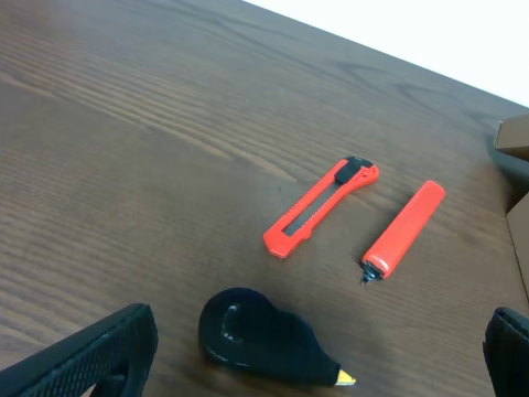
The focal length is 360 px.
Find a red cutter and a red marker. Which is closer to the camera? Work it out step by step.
Red cutter: at (354, 172), depth ≈ 32.6 cm
Red marker: at (384, 255), depth ≈ 25.4 cm
Compare the depths: 25.4 < 32.6
Closer: red marker
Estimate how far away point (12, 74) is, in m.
0.313
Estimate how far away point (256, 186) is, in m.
0.303
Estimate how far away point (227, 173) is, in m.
0.305
